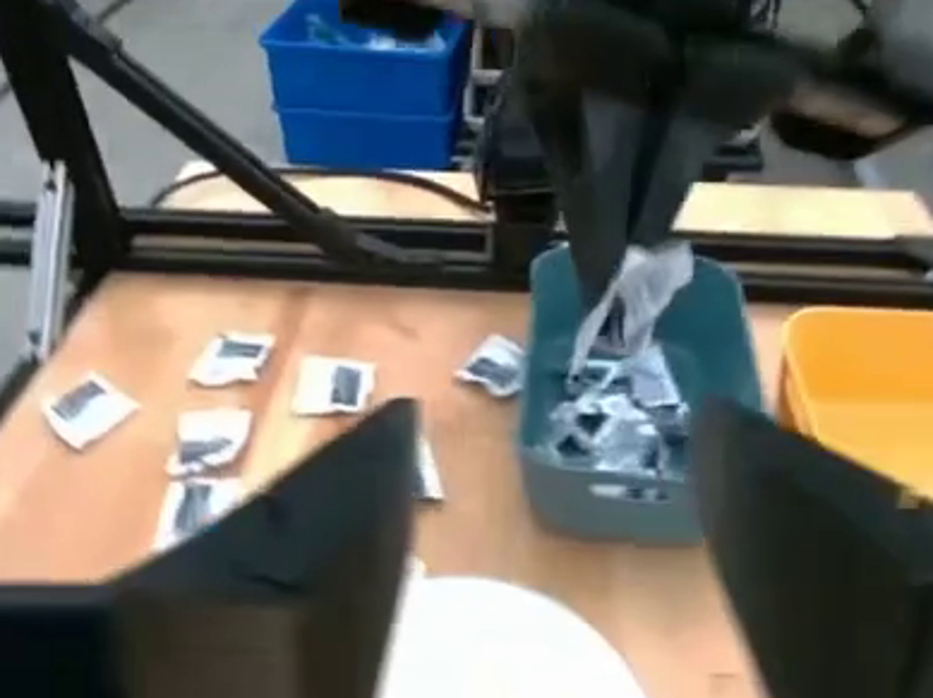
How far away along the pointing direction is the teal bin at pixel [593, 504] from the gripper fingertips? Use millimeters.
About 277mm.
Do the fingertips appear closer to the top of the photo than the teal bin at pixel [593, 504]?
Yes.
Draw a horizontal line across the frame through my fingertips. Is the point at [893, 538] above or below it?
Below.
